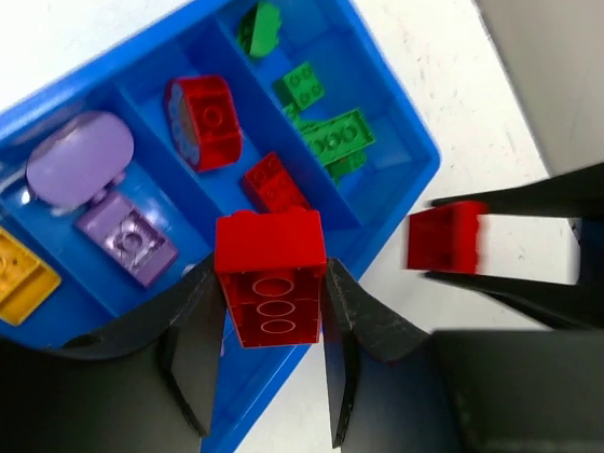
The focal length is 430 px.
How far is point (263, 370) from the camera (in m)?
0.25
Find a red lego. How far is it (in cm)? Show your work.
Location: (270, 257)
Endpoints: (220, 281), (323, 274)
Span in the image = √((323 − 220)² + (281 − 274)²) = 103 px
Real span ≈ 3.0 cm
Distance = focal length × real span ÷ span in the image = 430 × 3.0 ÷ 103 = 12.5 cm
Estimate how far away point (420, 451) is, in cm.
4.6
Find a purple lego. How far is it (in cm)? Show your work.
Location: (114, 223)
Endpoints: (95, 206), (163, 272)
Span in the image = √((163 − 95)² + (272 − 206)²) = 95 px
Real span ≈ 5.9 cm
Distance = focal length × real span ÷ span in the image = 430 × 5.9 ÷ 95 = 26.7 cm
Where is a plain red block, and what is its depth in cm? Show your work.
Location: (444, 232)
Endpoints: (408, 232), (478, 238)
Span in the image = √((478 − 408)² + (238 − 232)²) = 70 px
Real span ≈ 3.4 cm
Distance = focal length × real span ÷ span in the image = 430 × 3.4 ÷ 70 = 20.9 cm
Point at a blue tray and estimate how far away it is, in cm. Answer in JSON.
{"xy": [325, 35], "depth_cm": 32.8}
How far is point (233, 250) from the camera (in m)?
0.12
